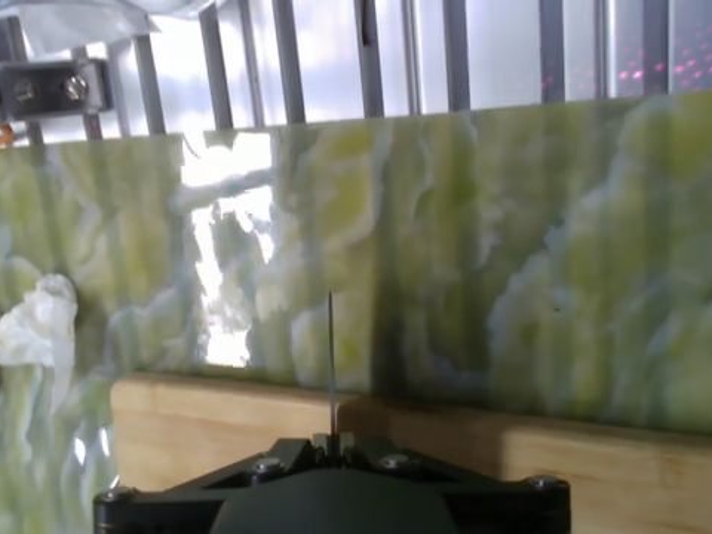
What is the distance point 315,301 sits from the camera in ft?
1.15

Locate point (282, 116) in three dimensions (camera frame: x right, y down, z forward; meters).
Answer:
(-0.036, -0.074, 0.330)

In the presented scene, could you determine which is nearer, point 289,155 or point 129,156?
point 289,155

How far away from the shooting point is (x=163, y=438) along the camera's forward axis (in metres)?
0.38

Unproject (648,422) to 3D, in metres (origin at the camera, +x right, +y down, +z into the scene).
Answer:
(0.134, 0.071, 0.311)

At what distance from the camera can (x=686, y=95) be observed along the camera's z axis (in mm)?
273

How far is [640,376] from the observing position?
1.007ft

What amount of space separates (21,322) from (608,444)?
32.0 cm

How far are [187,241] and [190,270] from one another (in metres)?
0.02

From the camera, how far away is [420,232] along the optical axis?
0.32 metres

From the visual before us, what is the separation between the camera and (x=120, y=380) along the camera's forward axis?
385 mm

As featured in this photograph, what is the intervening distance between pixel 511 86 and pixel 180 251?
0.19 metres

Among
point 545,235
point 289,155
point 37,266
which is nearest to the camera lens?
point 545,235

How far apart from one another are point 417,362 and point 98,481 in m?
0.23

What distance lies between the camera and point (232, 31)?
0.33m

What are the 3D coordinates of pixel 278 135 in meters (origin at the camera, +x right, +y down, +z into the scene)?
(-0.039, -0.065, 0.331)

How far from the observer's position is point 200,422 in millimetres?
369

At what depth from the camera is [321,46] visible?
31.5 centimetres

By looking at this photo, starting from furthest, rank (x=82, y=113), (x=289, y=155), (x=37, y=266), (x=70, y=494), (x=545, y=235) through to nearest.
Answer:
(x=70, y=494)
(x=37, y=266)
(x=82, y=113)
(x=289, y=155)
(x=545, y=235)

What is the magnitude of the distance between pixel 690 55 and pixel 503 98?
74 mm

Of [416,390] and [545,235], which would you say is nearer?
[545,235]

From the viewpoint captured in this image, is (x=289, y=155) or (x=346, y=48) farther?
(x=289, y=155)

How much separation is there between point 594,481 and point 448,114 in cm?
17.8
